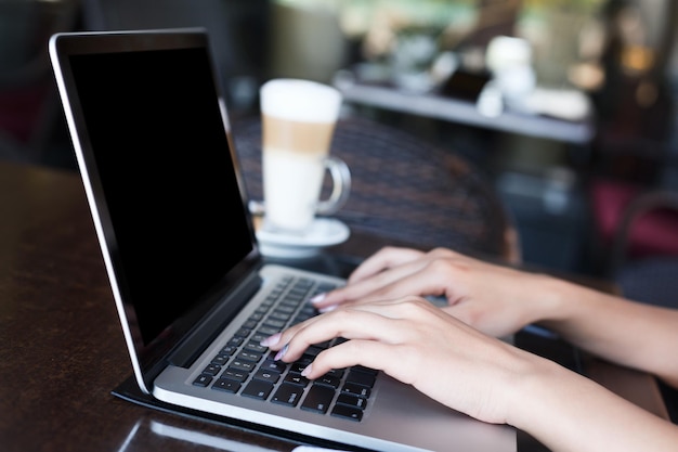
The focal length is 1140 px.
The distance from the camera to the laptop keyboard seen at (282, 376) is 74.2 cm.
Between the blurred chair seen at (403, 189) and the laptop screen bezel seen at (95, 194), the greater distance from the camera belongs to the blurred chair.
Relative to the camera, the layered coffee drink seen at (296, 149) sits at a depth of 101.6 cm.
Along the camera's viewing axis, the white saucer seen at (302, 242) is 98.9 cm out.
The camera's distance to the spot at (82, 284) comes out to 86.6 cm.
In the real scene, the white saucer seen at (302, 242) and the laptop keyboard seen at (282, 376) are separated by 26.0 cm, point to point.
